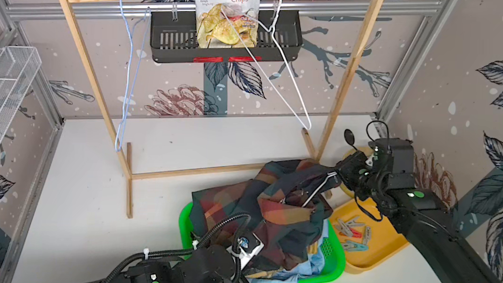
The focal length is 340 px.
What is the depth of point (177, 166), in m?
1.086
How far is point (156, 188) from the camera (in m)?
1.053
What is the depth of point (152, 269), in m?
0.540
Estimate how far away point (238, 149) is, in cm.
114.7
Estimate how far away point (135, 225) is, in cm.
98.1
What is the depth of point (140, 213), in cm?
100.0
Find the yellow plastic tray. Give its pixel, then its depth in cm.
(366, 240), 92.4 cm
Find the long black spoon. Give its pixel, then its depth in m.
(348, 135), 1.073 m
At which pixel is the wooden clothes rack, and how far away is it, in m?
(312, 161), 0.966 m
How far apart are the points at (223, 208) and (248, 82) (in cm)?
56.7
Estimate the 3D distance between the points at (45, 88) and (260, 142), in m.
0.758
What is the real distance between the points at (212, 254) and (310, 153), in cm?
68.9
